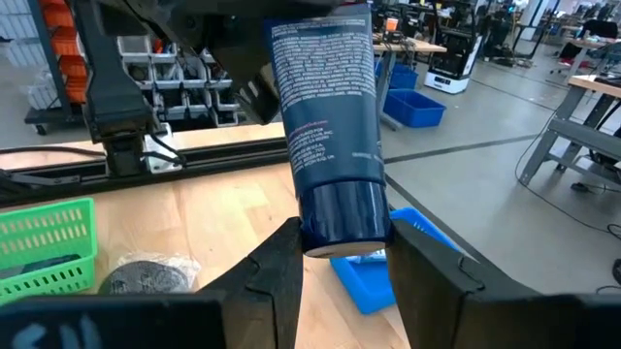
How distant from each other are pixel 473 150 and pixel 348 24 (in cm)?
311.1

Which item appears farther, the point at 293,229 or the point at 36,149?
the point at 36,149

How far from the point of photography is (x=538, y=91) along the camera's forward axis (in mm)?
4590

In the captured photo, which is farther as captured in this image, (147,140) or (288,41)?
(147,140)

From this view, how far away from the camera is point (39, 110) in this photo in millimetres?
2183

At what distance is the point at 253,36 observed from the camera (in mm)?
151

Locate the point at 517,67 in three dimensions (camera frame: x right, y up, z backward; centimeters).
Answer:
(352.9, 188.3, -535.1)

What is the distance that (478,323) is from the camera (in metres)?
0.06

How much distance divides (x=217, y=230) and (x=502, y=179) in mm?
2590

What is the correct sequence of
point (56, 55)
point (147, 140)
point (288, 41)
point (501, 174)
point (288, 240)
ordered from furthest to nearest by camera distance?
point (501, 174)
point (56, 55)
point (147, 140)
point (288, 41)
point (288, 240)

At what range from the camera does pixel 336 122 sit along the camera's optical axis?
0.10 metres

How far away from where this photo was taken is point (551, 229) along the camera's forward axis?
6.559ft

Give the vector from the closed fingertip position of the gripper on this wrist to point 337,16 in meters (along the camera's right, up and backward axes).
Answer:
(-0.002, 0.075, -0.002)

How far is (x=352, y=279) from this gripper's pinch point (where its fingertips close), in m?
0.28

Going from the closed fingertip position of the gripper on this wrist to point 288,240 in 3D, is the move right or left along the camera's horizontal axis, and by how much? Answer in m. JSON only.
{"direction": "left", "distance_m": 0.017}

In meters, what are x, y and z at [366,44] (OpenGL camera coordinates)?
(0.019, 0.048, -0.113)

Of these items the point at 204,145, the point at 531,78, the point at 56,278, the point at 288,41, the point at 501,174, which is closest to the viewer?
the point at 288,41

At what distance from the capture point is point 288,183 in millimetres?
578

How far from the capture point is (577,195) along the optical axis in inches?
94.80

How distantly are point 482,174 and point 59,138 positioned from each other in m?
3.07

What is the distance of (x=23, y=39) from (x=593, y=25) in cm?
668.7

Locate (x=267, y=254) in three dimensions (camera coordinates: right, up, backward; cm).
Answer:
(-1.1, -1.9, -7.6)

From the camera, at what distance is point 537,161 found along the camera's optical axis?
2.38 m

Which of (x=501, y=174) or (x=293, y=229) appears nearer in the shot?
(x=293, y=229)

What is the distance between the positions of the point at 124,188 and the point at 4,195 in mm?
144

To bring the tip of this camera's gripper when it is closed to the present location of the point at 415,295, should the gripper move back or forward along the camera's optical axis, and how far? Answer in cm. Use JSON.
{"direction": "back", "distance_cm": 2.9}

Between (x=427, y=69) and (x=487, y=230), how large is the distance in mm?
3162
